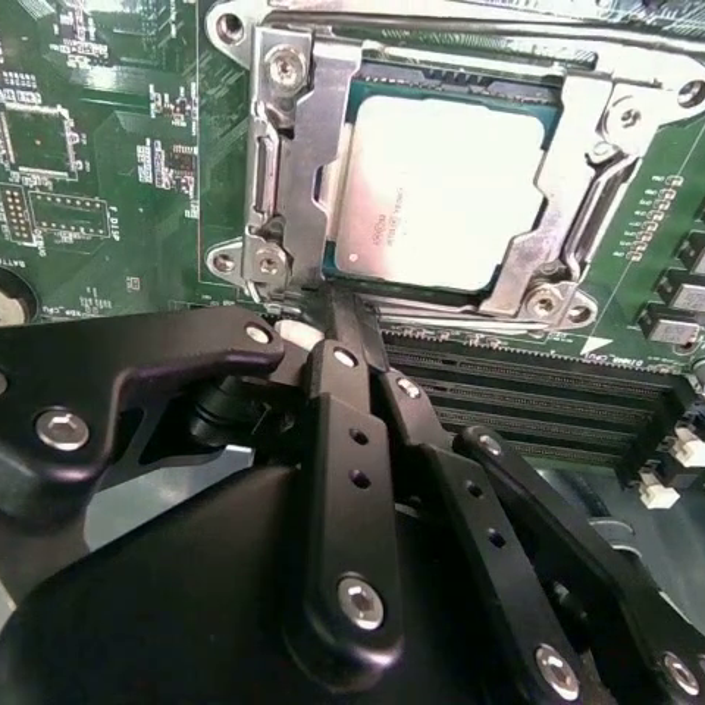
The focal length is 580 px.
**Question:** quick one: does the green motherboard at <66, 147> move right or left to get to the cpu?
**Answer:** right

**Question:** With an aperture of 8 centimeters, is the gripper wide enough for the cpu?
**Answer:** Yes.

